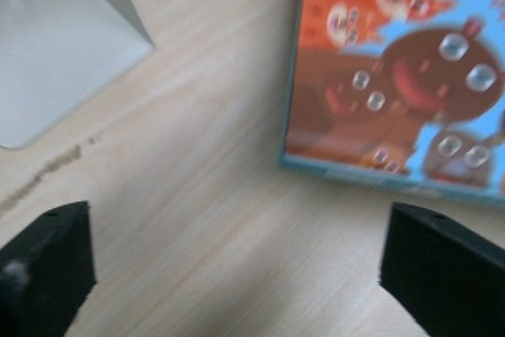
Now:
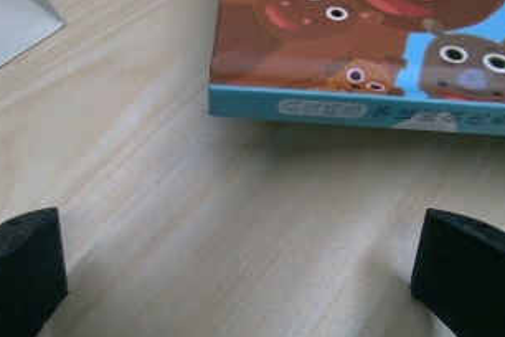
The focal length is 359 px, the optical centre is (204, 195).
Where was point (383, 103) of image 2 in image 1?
[394, 180]
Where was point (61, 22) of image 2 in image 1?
[153, 46]
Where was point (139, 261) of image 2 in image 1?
[215, 252]
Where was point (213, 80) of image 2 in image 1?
[286, 150]
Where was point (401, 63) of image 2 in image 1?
[413, 149]
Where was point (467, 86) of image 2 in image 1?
[451, 173]
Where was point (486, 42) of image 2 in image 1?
[473, 138]
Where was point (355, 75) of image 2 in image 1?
[381, 155]
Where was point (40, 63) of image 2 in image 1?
[137, 83]
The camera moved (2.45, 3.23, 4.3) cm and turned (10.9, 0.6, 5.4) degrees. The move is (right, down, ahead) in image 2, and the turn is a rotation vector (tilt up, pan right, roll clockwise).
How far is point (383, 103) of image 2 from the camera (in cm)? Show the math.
Same point in image 1: (394, 180)
Lens distortion: small
With the camera's turn undone = (394, 180) rotated by (-10.9, -0.6, -5.4) degrees = (391, 231)
Disparity in y = 231 - 103 = 128 px
Pixels from centre = 231 - 195 = 36 px
Depth = (focal length * move down - pixels from centre * move ahead) / disparity = (359 * 3.23 - 36 * 4.3) / 128 = (1159.57 - 154.8) / 128 = 1004.77 / 128 = 7.8 cm
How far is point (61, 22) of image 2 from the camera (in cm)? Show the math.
Same point in image 1: (153, 46)
Lens distortion: small
With the camera's turn undone = (153, 46) rotated by (-10.9, -0.6, -5.4) degrees = (142, 126)
Disparity in y = 126 - 22 = 104 px
Pixels from centre = 126 - 195 = -69 px
Depth = (focal length * move down - pixels from centre * move ahead) / disparity = (359 * 3.23 - (-69) * 4.3) / 104 = (1159.57 - (-296.7)) / 104 = 1456.27 / 104 = 14.0 cm
